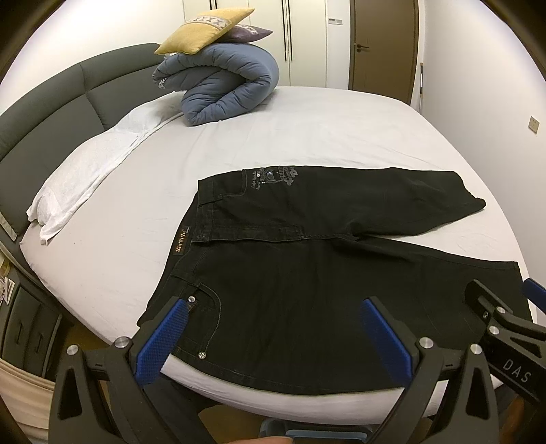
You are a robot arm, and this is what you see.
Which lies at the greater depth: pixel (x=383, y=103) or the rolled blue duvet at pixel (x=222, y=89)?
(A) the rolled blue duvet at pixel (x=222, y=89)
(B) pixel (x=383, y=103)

(B)

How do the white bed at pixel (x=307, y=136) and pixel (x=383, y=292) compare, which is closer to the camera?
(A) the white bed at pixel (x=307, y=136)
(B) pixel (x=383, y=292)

(B)

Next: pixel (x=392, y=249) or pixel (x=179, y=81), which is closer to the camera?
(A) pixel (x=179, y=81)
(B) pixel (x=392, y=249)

(B)

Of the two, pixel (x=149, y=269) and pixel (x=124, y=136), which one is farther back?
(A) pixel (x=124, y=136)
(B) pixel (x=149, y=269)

(A)

